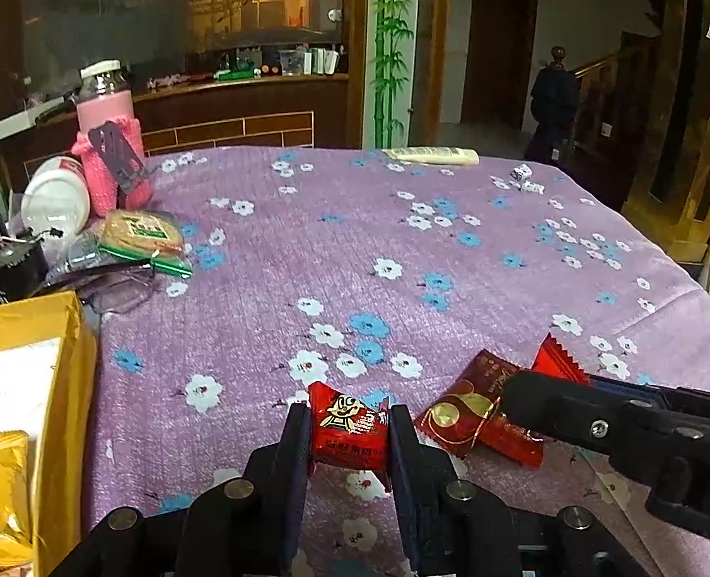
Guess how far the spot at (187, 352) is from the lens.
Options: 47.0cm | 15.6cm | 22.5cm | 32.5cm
22.5cm

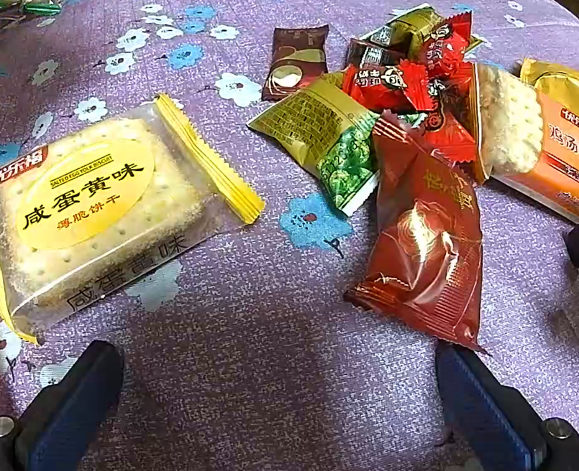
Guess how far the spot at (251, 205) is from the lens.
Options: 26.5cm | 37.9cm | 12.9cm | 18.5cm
12.9cm

